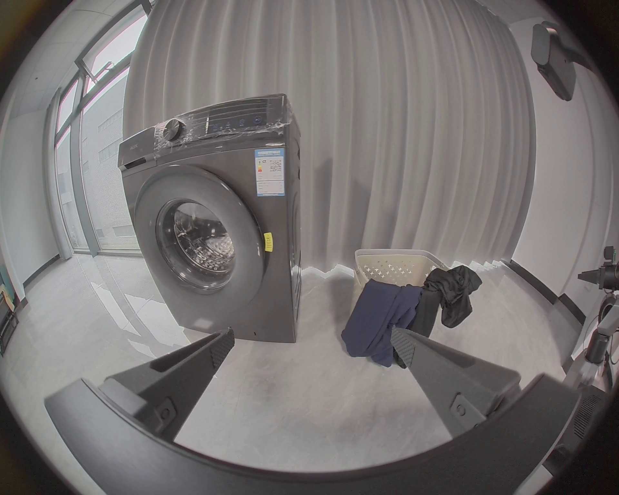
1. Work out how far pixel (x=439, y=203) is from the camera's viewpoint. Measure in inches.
I'd estimate 36.8 inches.
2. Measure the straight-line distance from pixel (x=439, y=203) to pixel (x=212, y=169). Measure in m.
roughly 1.253 metres
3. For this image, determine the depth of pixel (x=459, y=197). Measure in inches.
I'd estimate 35.4 inches.
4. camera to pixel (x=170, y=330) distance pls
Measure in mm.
Roughly 646 millimetres from the viewpoint.
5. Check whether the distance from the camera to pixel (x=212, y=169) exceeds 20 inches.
No
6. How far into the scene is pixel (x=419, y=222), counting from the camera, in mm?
Roughly 969 millimetres.
